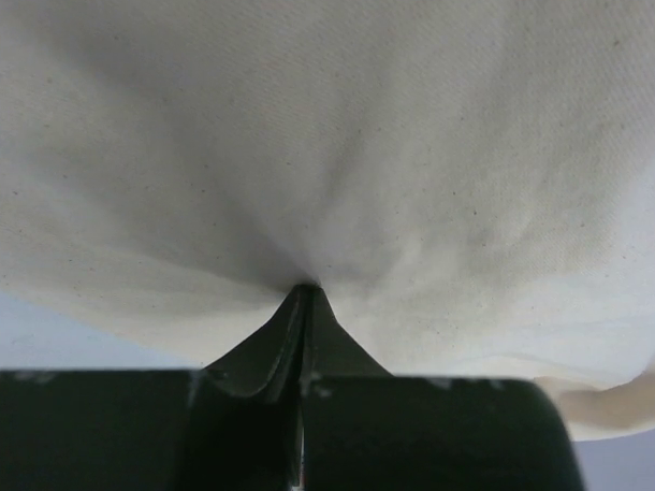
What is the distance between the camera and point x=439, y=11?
approximately 0.077 meters

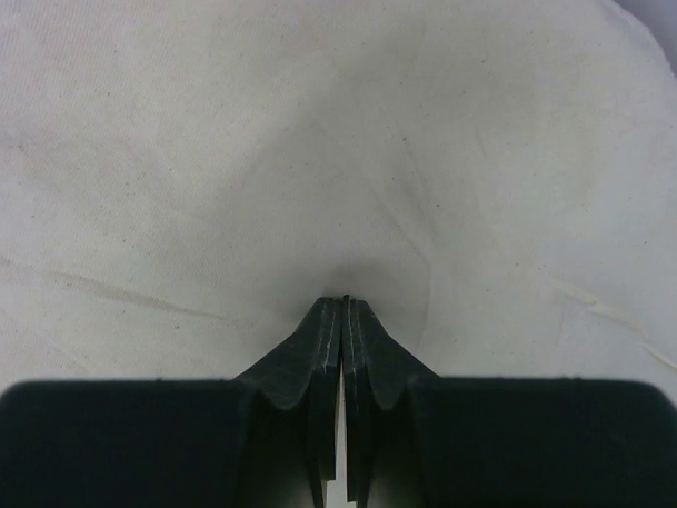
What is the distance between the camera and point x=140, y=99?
approximately 0.127 meters

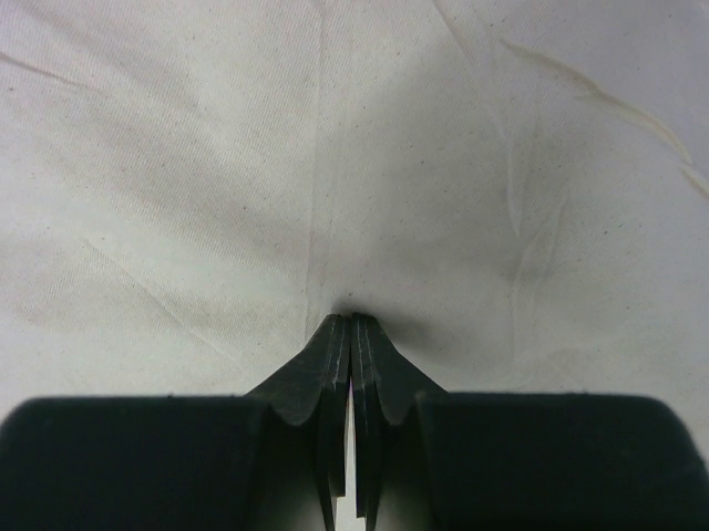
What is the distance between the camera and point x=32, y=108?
approximately 0.126 meters

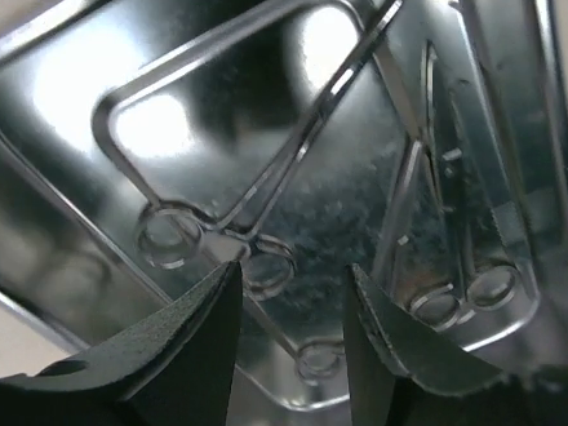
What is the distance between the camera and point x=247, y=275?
approximately 0.206 meters

